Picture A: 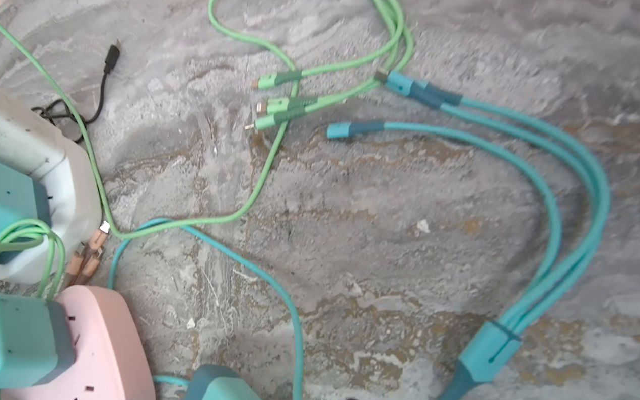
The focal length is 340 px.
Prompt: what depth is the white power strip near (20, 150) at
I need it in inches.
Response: 7.5

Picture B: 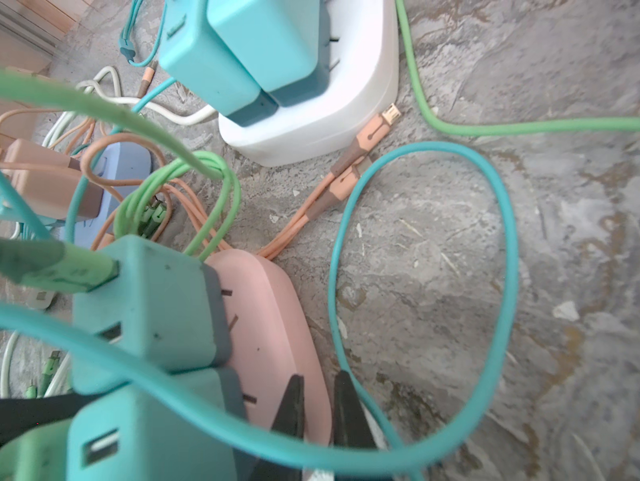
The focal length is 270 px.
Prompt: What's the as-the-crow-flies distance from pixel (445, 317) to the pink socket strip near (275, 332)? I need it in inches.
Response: 2.6

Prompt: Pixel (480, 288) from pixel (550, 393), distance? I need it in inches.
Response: 1.4

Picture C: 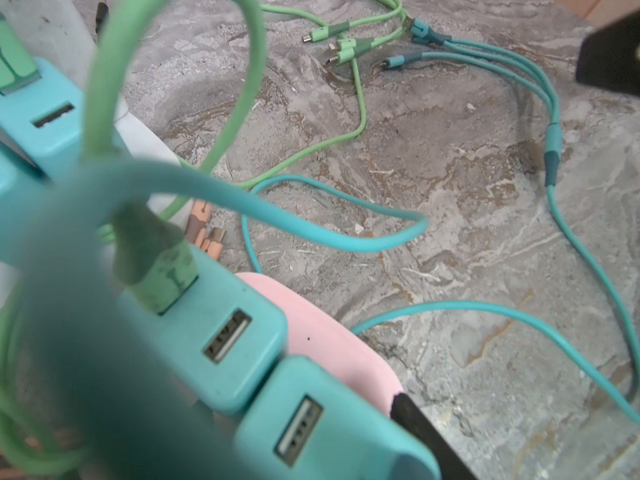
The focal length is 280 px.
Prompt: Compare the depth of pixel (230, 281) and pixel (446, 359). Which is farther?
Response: pixel (446, 359)

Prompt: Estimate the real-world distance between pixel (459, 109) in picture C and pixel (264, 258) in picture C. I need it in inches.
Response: 7.4

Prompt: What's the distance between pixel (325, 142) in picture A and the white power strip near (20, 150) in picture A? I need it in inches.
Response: 8.1

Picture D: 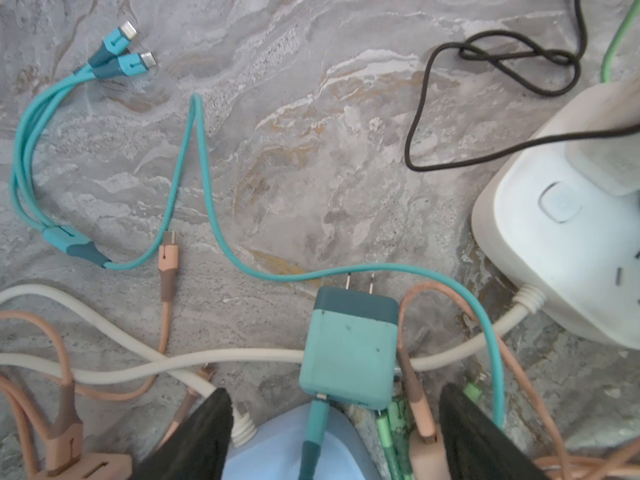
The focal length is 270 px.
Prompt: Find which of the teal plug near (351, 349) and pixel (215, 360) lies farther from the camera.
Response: pixel (215, 360)

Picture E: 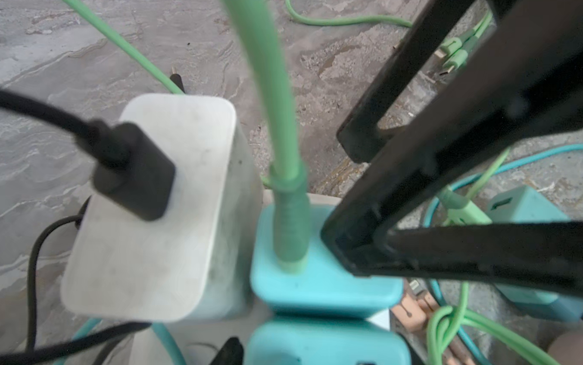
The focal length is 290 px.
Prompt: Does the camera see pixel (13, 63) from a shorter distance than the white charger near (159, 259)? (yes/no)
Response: no

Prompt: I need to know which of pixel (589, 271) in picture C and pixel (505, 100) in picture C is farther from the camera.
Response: pixel (505, 100) in picture C

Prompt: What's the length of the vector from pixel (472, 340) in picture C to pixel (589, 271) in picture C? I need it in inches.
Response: 3.9

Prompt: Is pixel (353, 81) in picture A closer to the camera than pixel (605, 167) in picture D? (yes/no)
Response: no

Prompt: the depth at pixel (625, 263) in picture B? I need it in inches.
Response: 3.3

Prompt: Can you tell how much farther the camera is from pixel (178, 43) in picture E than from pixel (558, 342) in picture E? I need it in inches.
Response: 3.5

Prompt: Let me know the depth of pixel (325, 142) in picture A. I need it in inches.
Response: 8.6

